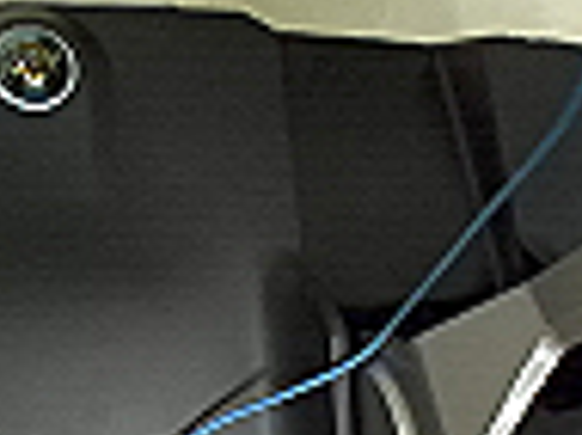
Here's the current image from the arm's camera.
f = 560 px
Query: Guess how far the surface at (578, 137) is from the lens. Give it in m. No need to be exact.
Result: 0.52 m
Query: From this vantage point, how far off is the surface at (52, 242)? Give it in m. No need to be exact.
Result: 0.34 m
Query: Estimate the true distance between the surface at (456, 15) and the surface at (578, 137). Give it in m. No need to be exact.
Result: 0.40 m
Query: What's the distance from my viewpoint to the surface at (536, 76)? Give it in m. No need to be exact.
Result: 0.51 m
Query: Please report how much more distance separates the camera from the surface at (456, 15) than from the surface at (223, 364). Give it in m. No need to be exact.
Result: 0.50 m
Query: Length of the straight line joining the surface at (536, 76) and the surface at (235, 382)? Give it in m. No need to be exact.
Result: 0.38 m
Query: How far into the scene is the surface at (107, 431), counting from the camera? Give it in m. No need to be exact.
Result: 0.33 m
Query: Could you estimate how far the surface at (235, 382) is from the camera? Give it in m. No need to be exact.
Result: 0.35 m
